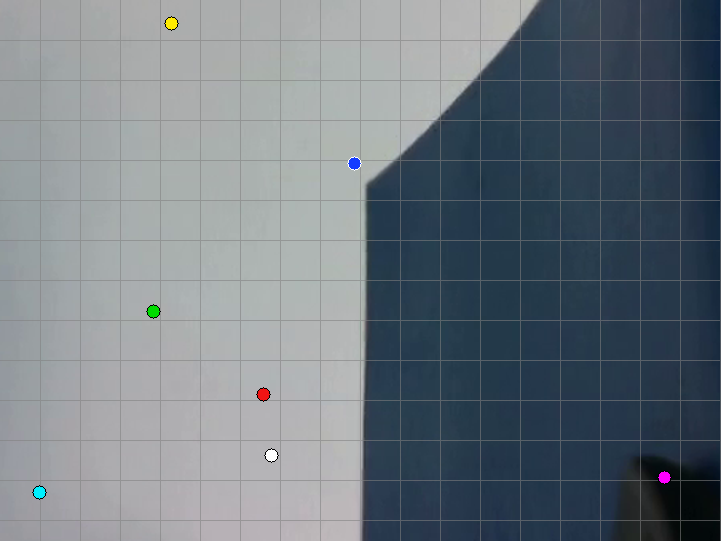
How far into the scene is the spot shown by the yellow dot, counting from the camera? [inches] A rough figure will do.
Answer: It's roughly 17 inches from the lens.
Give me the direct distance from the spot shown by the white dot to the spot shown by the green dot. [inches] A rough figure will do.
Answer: They're about 3 inches apart.
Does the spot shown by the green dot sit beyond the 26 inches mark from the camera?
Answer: Nope.
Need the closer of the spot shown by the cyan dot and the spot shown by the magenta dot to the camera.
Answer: the spot shown by the magenta dot
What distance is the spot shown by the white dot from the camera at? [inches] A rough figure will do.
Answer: The depth is 17 inches.
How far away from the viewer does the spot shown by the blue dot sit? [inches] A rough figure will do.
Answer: The camera is 17 inches from the spot shown by the blue dot.
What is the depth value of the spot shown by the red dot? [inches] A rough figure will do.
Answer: It's roughly 17 inches from the lens.
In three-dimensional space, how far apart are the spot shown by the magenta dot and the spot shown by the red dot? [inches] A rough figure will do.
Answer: It's about 13 inches.
